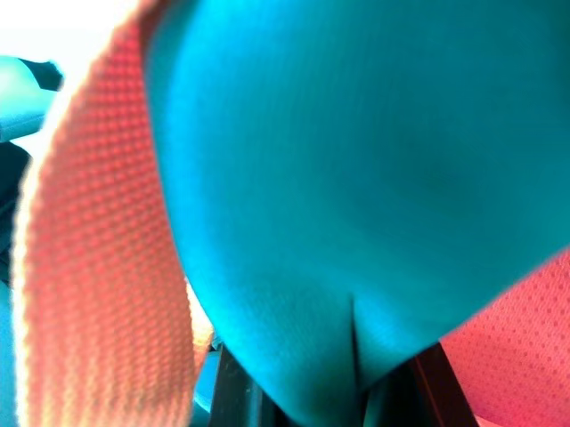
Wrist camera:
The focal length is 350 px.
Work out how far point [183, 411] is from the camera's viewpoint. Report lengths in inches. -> I'd estimate 3 inches.
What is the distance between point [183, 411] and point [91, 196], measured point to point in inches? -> They're about 2 inches apart.
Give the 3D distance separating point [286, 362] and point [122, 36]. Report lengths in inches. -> Around 2 inches, point to point.
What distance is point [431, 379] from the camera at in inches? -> Roughly 2 inches.
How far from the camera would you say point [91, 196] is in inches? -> Somewhere near 2 inches.
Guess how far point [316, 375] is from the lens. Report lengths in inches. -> 2 inches.
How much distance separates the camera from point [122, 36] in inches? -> Somewhere near 2 inches.
